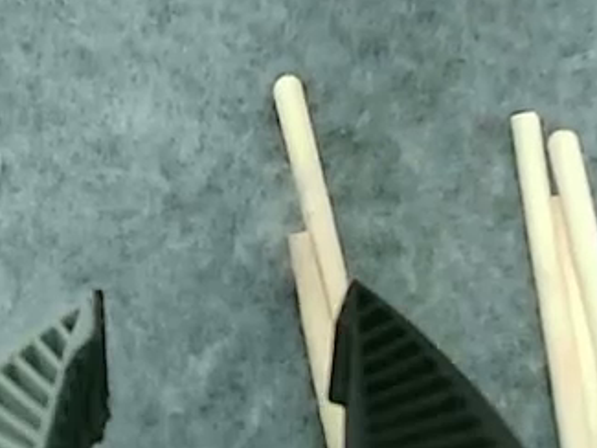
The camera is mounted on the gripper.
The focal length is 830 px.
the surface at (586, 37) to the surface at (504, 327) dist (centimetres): 7.1
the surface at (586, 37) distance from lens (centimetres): 20.7
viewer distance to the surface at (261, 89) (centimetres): 18.1
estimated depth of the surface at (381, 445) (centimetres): 9.8
